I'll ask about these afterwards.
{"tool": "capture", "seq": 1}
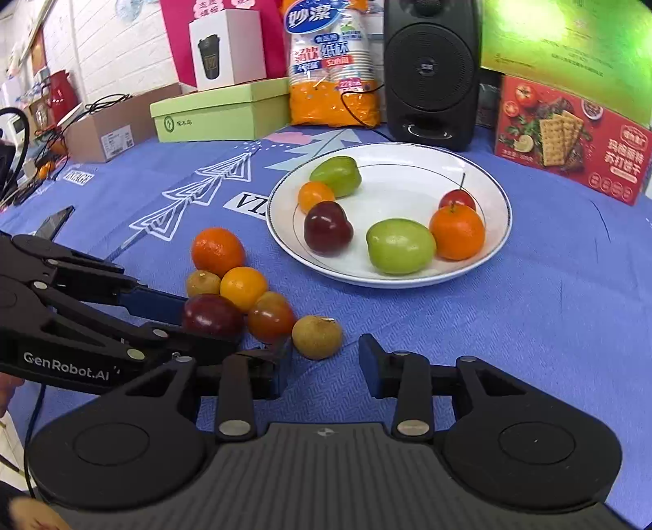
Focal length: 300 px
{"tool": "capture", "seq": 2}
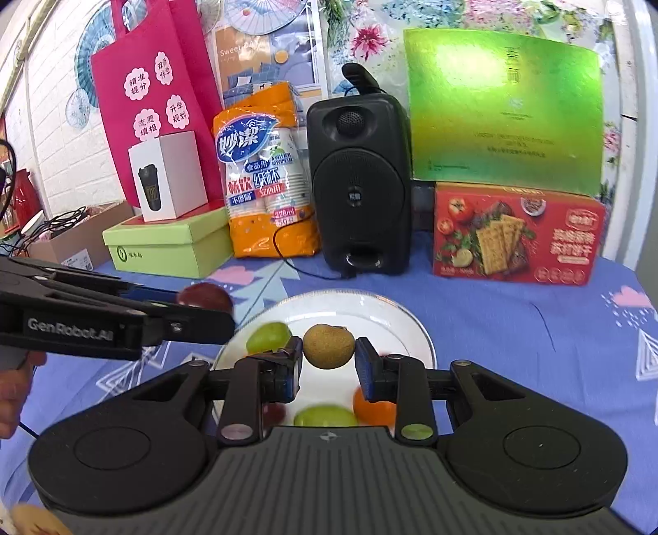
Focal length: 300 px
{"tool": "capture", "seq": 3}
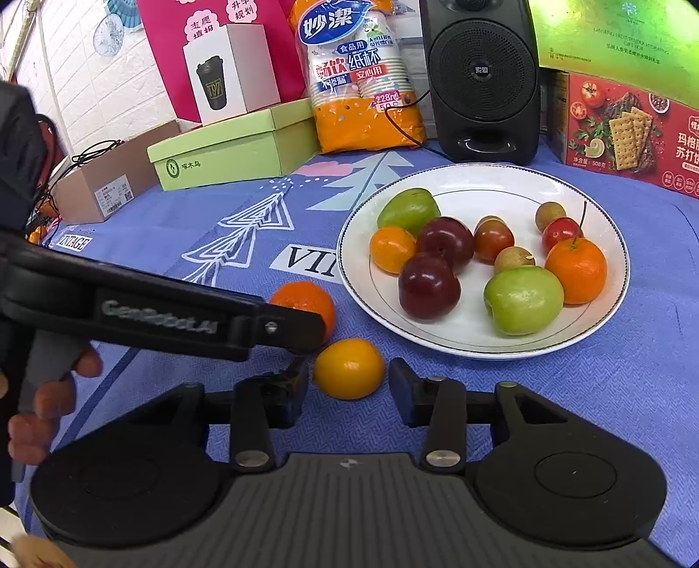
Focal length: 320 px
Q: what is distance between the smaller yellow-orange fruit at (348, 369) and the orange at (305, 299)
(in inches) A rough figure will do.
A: 2
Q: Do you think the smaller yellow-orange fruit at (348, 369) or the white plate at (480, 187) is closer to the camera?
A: smaller yellow-orange fruit
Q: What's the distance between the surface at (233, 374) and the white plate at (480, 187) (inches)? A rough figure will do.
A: 10
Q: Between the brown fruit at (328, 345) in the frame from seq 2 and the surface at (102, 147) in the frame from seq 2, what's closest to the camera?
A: brown fruit at (328, 345) in the frame from seq 2
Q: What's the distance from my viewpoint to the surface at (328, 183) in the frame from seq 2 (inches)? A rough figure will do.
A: 14
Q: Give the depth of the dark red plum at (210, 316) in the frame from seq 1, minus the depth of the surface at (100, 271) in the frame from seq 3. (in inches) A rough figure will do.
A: 3
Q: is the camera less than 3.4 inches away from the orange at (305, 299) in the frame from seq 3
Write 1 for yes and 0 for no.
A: 0
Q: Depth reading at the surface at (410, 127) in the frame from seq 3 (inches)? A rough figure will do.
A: 15
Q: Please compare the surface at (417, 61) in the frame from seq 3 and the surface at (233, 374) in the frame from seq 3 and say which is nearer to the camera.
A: surface at (233, 374) in the frame from seq 3
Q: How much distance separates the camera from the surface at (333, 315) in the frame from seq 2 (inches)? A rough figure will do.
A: 13
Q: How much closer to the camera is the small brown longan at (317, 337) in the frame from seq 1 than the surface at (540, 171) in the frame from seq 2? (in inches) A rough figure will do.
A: 6
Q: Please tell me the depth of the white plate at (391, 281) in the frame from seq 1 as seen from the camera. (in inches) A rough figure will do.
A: 7
